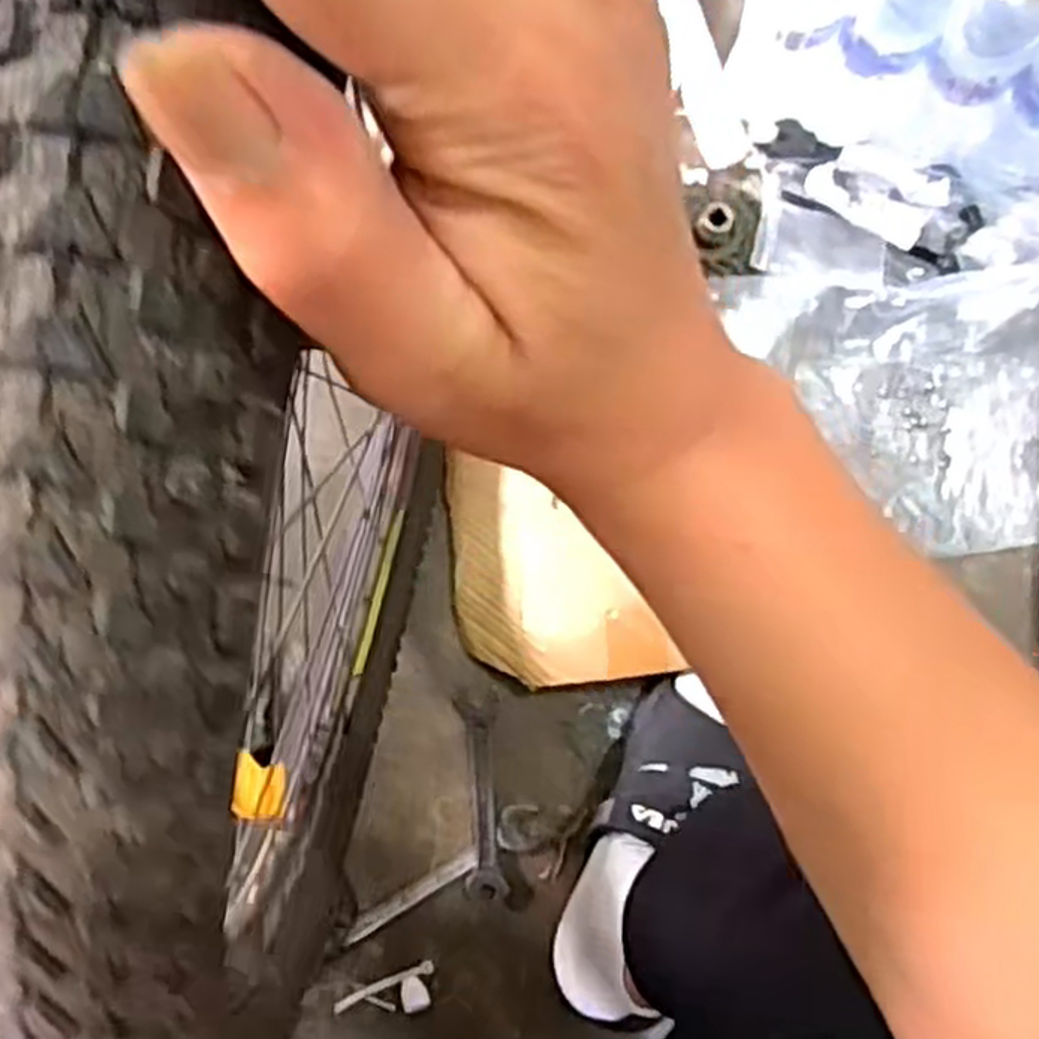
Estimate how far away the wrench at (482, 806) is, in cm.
77.2
